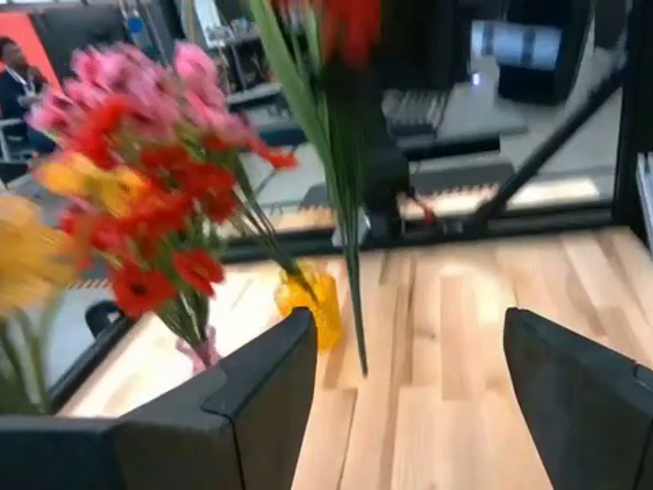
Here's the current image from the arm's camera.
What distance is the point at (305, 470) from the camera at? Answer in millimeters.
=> Looks like 395 millimeters.
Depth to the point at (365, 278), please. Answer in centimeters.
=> 64.1 centimeters, roughly.
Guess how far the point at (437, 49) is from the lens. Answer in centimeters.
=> Looks like 21.2 centimeters.
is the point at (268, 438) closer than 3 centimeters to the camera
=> No
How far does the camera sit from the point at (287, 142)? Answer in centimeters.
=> About 102.8 centimeters.
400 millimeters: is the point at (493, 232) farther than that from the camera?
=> Yes
